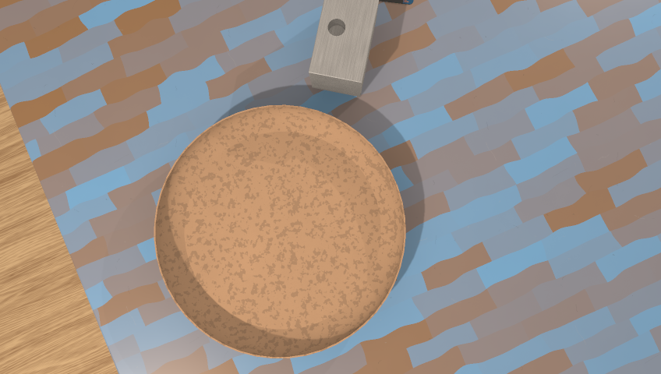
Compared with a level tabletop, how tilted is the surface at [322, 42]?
Approximately 0 degrees
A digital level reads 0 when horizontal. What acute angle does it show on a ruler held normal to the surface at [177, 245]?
Approximately 58 degrees
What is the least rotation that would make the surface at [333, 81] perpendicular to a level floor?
Approximately 0 degrees
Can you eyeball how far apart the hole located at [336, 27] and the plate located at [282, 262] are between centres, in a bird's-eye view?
Approximately 17 centimeters
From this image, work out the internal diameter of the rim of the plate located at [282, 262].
Approximately 20 centimeters
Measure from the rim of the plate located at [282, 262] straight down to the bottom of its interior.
Approximately 2 centimeters
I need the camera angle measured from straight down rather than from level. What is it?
Approximately 4 degrees
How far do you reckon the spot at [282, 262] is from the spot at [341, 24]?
Approximately 20 centimeters
